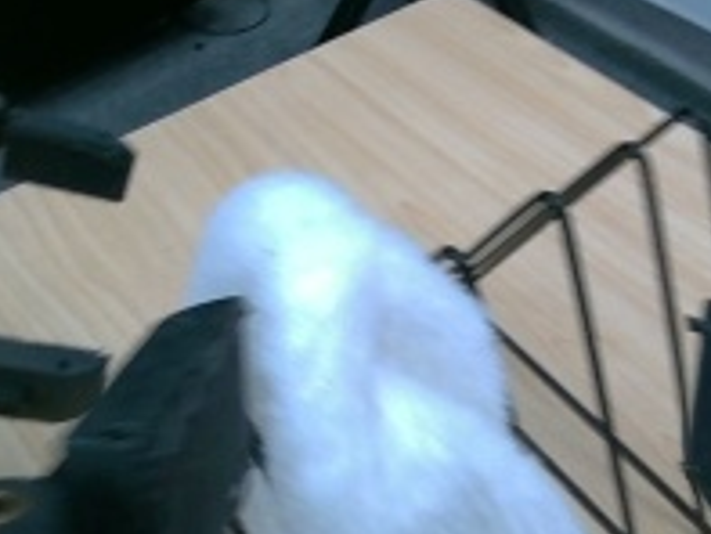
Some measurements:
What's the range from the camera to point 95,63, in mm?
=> 1635 mm.
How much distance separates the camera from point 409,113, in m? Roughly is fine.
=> 0.51 m.
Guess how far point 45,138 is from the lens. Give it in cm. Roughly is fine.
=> 26 cm.
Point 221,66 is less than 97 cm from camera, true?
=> No.
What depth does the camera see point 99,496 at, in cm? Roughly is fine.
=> 7 cm.
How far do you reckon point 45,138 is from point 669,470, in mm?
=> 281 mm.
